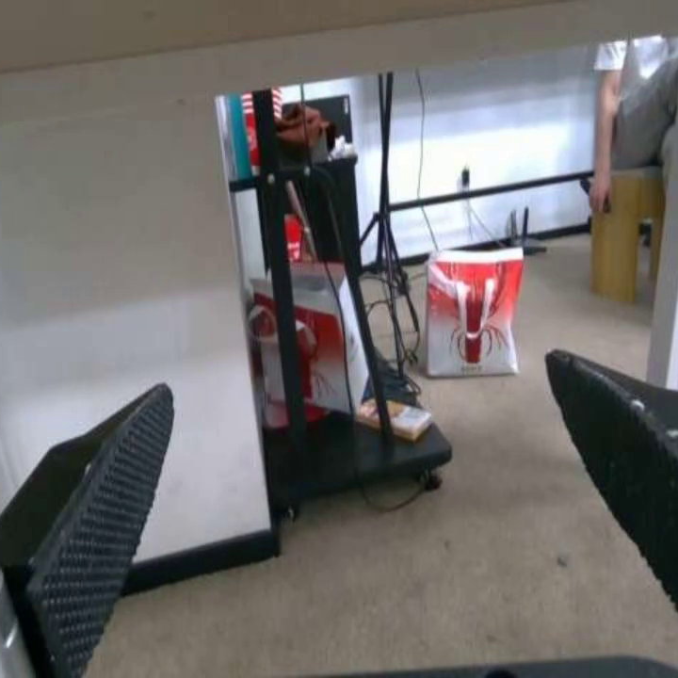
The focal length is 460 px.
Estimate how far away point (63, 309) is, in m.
0.776
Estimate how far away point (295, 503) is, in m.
0.989
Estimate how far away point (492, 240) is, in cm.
308.8
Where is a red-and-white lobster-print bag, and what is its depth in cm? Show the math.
Location: (474, 285)
Edge pixels: (427, 312), (514, 312)
Span in the image = 514 - 427 = 87 px
Actual span ≈ 26.6 cm
Depth = focal length · actual span / span in the image = 460 · 26.6 / 87 = 140.6 cm
